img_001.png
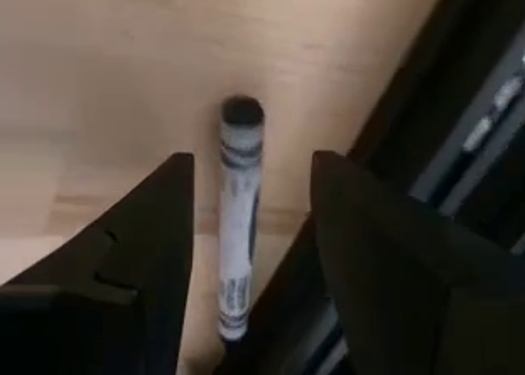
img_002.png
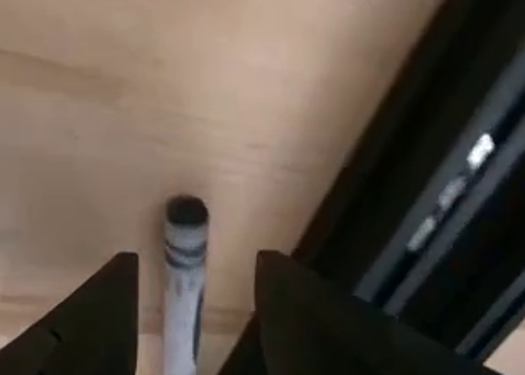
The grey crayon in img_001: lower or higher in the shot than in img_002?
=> Higher.
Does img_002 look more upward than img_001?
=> Yes.
